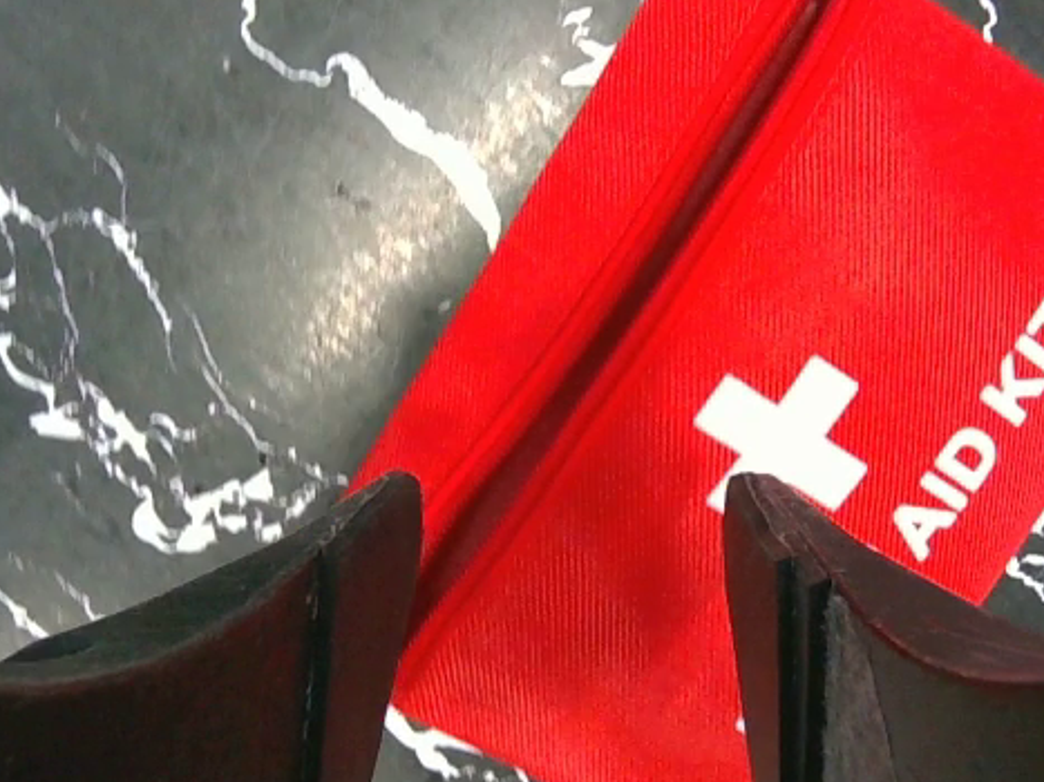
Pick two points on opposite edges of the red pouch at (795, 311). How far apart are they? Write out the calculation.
Actual size ≈ 17.7 cm
Opposite edges: (486, 751), (985, 42)
Apparent size = √((985 - 486)² + (751 - 42)²) = 867 px
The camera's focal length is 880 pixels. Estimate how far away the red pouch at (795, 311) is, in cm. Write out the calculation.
Distance from the camera = focal length · actual size / apparent size = 880 · 17.7 / 867 = 18.0 cm
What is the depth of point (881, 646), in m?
0.072
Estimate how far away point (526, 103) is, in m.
0.183
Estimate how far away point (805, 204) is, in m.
0.166
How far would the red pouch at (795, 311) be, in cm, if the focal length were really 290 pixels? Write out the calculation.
Distance from the camera = focal length · actual size / apparent size = 290 · 17.7 / 867 = 5.9 cm
